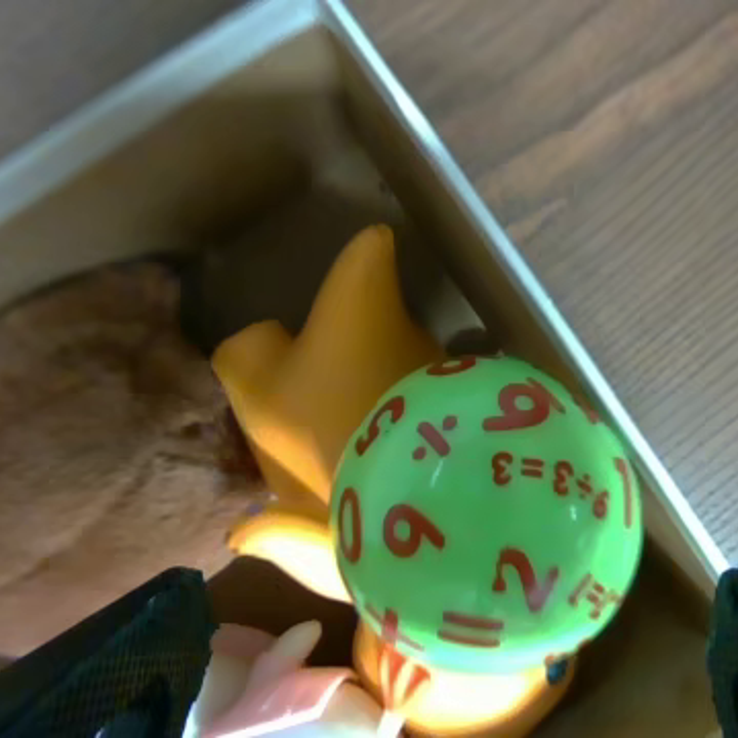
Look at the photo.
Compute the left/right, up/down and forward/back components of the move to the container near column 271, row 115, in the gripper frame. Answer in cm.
left: 4.3 cm, up: 5.6 cm, forward: 10.6 cm
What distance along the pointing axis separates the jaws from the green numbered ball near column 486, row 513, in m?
about 0.021 m
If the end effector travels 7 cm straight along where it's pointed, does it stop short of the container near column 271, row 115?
yes
